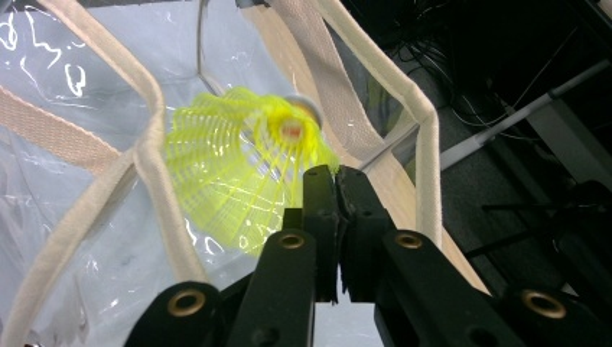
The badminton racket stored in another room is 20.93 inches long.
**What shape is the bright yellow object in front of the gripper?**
It is roughly cone-shaped, flaring out to a wide open end.

**I'm wondering how far the spot at pixel (x=554, y=29) is from the handles at (x=146, y=165). Tell me briefly.**
Close to 157.5 centimetres.

**What's the z-distance of the handles at (x=146, y=165) from the camera? Tell me briefly.**
Somewhere near 9.6 centimetres.

**Report the point-to-point distance between the spot at pixel (x=88, y=142) and the spot at pixel (x=150, y=240). Tell me briefly.**
14.6 centimetres or so.

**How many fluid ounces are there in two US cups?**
There are 16 US fluid ounces in two US cups.

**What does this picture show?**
A black gripper is reaching toward a bright yellow shuttlecock by a clear plastic bag with beige trim and straps.

**What depth would a depth sensor at the camera report for the spot at pixel (x=487, y=88)? Tell me briefly.**
About 166.8 centimetres.

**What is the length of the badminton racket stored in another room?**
20.93 inches

